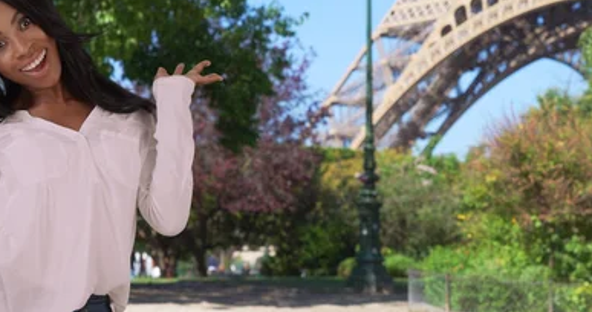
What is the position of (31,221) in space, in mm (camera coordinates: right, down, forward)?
(-576, 142, 2502)

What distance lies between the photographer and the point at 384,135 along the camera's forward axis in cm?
4671

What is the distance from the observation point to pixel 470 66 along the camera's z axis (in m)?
46.7

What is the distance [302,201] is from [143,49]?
40.1 feet

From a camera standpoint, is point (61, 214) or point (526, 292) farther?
point (526, 292)

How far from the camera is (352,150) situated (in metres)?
40.5

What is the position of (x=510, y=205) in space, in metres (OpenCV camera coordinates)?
(2.67, 0.62, 14.62)

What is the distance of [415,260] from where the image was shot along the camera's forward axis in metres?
29.8

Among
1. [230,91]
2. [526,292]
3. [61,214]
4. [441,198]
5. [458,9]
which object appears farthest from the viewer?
[458,9]

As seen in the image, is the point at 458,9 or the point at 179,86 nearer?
the point at 179,86

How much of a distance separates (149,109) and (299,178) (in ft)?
90.9

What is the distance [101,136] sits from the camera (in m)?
2.68

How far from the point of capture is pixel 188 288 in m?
24.1

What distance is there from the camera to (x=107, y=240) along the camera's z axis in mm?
2618

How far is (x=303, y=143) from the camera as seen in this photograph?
3088 cm

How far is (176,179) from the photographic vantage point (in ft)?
8.95

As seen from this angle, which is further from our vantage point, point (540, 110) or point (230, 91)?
point (230, 91)

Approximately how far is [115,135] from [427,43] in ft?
143

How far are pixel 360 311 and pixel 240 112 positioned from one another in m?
5.40

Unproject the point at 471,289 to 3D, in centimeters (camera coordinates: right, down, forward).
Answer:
(226, 172, 1502)

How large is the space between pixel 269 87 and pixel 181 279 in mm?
9422

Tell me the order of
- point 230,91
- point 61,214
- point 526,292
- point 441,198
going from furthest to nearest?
1. point 441,198
2. point 230,91
3. point 526,292
4. point 61,214

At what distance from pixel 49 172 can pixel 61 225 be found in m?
0.12
